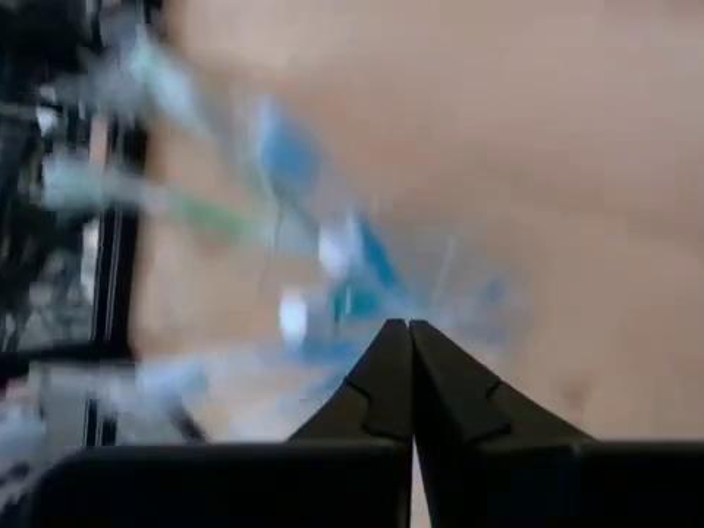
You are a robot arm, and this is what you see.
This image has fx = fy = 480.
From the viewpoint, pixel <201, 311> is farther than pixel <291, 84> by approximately five inches.
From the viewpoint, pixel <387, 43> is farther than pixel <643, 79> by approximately four inches.
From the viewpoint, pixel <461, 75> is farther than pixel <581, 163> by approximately two inches.
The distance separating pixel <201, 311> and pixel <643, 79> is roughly seventeen inches.
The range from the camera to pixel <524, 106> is ten inches.
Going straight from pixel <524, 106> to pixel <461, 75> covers two inches.
